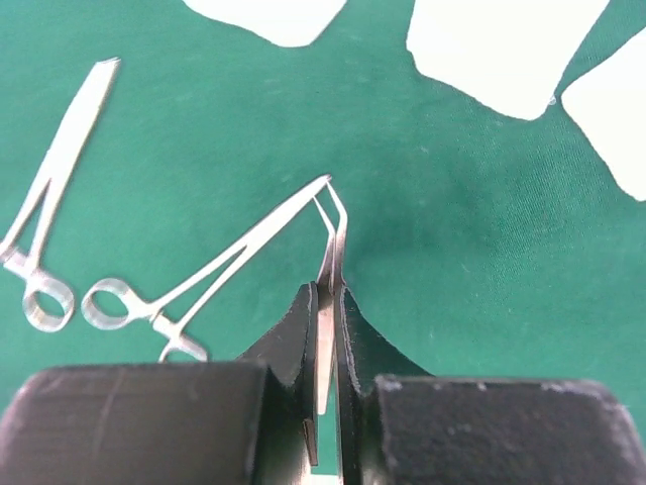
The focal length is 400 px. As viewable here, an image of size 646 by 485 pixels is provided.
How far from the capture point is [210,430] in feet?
0.100

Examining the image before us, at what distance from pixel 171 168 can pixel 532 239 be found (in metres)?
0.150

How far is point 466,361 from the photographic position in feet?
0.623

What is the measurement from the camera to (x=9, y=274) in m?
0.199

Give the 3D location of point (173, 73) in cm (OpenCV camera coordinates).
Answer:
(-5.8, -6.5, 14.5)

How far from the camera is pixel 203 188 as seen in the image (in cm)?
16.5

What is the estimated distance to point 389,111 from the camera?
14.3 cm

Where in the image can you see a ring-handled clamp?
(227, 259)

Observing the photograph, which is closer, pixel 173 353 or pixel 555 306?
pixel 555 306

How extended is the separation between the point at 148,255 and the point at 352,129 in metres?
0.110

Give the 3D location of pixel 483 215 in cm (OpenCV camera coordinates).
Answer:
(6.0, -1.3, 15.6)

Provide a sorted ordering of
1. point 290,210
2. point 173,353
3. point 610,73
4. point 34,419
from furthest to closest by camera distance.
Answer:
point 173,353 → point 290,210 → point 610,73 → point 34,419

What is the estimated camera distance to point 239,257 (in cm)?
17.8

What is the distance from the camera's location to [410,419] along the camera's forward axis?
31 mm

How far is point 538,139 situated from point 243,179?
112mm

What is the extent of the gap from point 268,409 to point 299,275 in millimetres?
139

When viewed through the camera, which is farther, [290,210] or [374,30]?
[290,210]

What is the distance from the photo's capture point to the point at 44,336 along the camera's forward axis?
217 millimetres
